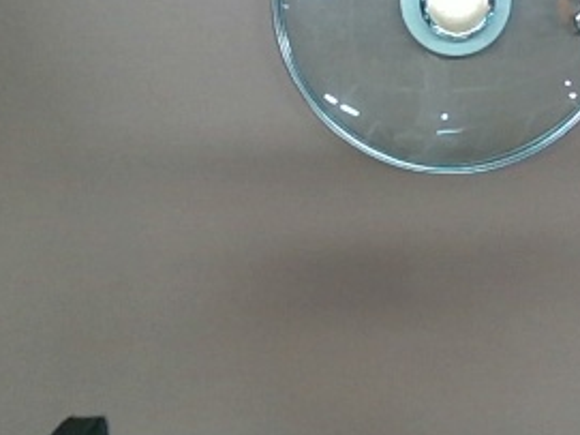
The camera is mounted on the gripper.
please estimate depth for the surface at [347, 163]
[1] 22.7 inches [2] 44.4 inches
1

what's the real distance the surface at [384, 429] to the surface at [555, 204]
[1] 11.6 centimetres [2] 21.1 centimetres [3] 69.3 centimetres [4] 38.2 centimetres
2

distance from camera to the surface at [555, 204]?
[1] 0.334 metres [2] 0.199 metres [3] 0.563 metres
3

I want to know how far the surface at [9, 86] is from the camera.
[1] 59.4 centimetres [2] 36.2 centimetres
1

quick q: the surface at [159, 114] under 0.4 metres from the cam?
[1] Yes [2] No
2

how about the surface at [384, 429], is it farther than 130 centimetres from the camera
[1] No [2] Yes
1

